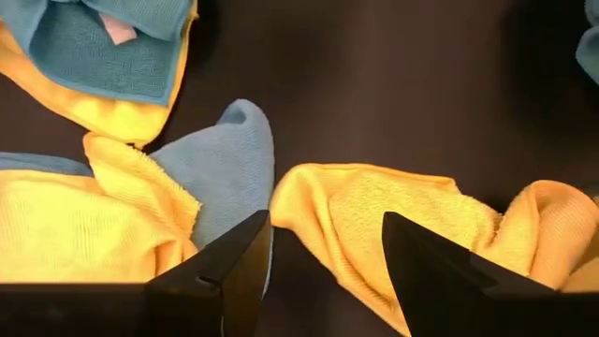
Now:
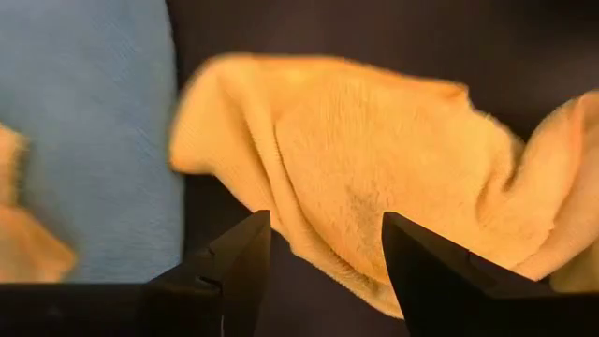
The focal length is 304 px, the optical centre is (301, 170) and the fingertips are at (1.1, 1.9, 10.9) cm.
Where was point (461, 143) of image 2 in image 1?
[451, 214]
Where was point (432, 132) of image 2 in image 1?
[429, 206]
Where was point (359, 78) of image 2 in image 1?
[379, 174]
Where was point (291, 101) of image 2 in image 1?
[338, 187]
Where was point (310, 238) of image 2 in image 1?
[348, 271]
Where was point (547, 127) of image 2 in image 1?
[514, 204]
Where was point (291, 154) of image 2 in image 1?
[338, 219]
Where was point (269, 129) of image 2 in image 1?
[325, 204]
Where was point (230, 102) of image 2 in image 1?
[303, 189]
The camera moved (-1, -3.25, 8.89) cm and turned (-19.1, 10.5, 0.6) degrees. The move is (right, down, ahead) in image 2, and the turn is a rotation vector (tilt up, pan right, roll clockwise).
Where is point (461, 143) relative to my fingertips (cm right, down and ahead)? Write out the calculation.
In image 1: (451, 214)
Lens distortion: small
With the camera's turn undone = (451, 214) rotated by (19.1, -10.5, -0.6) degrees = (387, 111)
Disparity in x = 387 − 461 = -74 px
Pixels from centre = 387 − 301 = 86 px
Depth = (focal length × move right − pixels from centre × move ahead) / disparity = (304 × (-1) − 86 × 8.89) / (-74) = (-304 − 764.54) / (-74) = -1068.54 / (-74) = 14.4 cm
Right of the camera = (x − centre x) × depth / focal length = (461 − 301) × 14.4 / 304 = 7.6 cm
Down from the camera = (y − centre y) × depth / focal length = (143 − 170) × 14.4 / 304 = -1.3 cm
From the fingertips = (right, down, depth) − fingertips = (7.6, -1.3, 14.4) − (1.1, 1.9, 10.9) = (6.5, -3.2, 3.5) cm
Between the fingers? no
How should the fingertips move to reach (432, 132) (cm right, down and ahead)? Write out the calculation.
In image 1: (429, 206)
Lens distortion: small
With the camera's turn undone = (429, 206) rotated by (19.1, -10.5, -0.6) degrees = (368, 103)
Disparity in x = 368 − 432 = -64 px
Pixels from centre = 368 − 301 = 67 px
Depth = (focal length × move right − pixels from centre × move ahead) / disparity = (304 × (-1) − 67 × 8.89) / (-64) = (-304 − 595.63) / (-64) = -899.63 / (-64) = 14.1 cm
Right of the camera = (x − centre x) × depth / focal length = (432 − 301) × 14.1 / 304 = 6.1 cm
Down from the camera = (y − centre y) × depth / focal length = (132 − 170) × 14.1 / 304 = -1.8 cm
From the fingertips = (right, down, depth) − fingertips = (6.1, -1.8, 14.1) − (1.1, 1.9, 10.9) = (5.0, -3.7, 3.2) cm
Between the fingers? no
